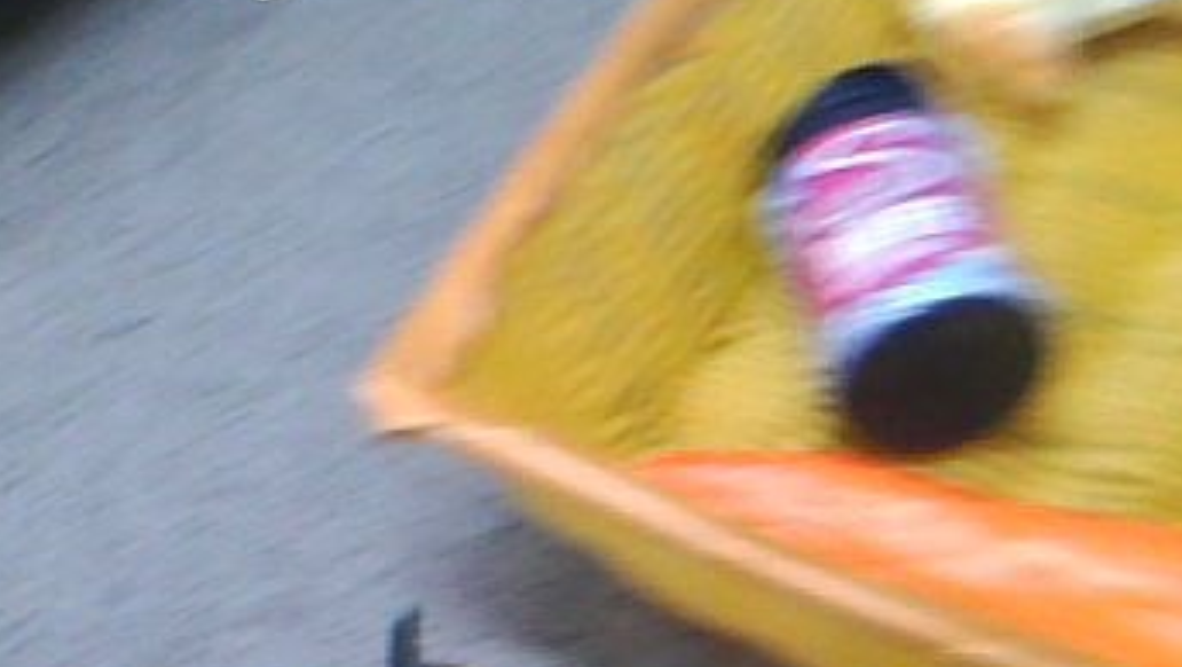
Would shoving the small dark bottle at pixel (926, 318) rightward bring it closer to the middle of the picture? no
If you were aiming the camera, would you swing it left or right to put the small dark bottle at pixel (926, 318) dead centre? right
